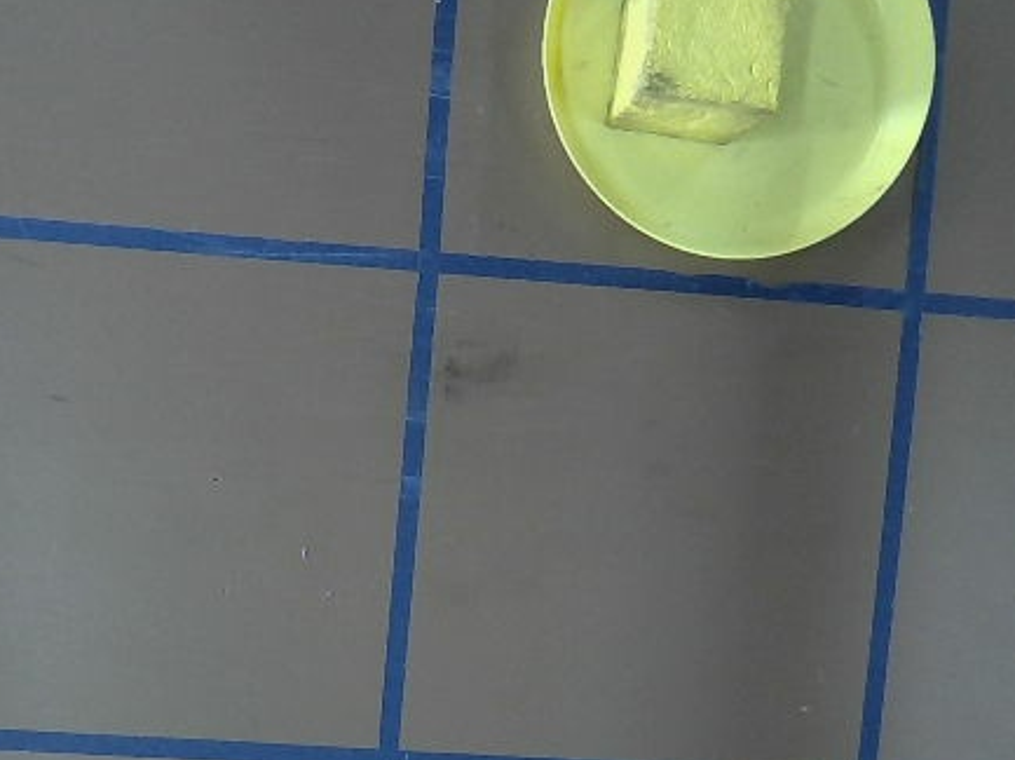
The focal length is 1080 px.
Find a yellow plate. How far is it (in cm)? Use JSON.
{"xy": [767, 193], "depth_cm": 51.3}
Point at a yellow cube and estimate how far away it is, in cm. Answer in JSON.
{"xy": [706, 12], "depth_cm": 44.6}
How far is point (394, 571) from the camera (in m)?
0.51
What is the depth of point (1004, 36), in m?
0.52
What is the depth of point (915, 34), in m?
0.50
